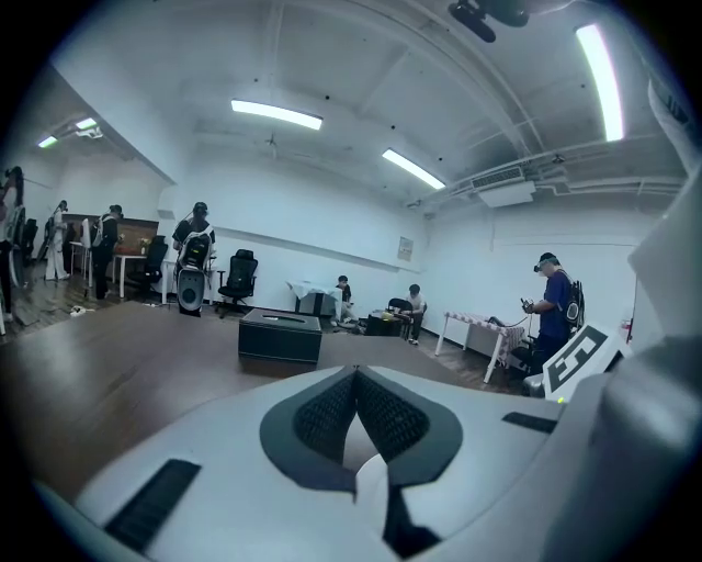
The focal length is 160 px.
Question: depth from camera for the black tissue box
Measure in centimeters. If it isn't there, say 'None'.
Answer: That's 40 centimeters.

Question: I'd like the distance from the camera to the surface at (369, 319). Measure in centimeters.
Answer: About 268 centimeters.

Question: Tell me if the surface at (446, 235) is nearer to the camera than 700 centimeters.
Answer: Yes

